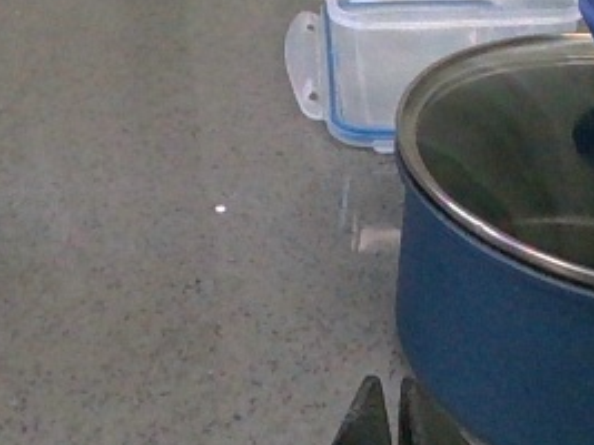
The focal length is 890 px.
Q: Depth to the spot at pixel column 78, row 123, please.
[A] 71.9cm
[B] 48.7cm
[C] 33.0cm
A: [B]
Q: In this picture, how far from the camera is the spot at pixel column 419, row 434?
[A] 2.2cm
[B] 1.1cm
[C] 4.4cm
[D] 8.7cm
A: [D]
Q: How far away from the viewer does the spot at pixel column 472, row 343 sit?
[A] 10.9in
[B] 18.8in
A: [A]
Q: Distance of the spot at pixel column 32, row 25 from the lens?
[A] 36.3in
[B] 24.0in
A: [B]
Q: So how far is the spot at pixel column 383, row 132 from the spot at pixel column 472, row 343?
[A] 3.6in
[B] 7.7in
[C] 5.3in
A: [B]
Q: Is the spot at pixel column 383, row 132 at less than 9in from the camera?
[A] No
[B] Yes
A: [A]
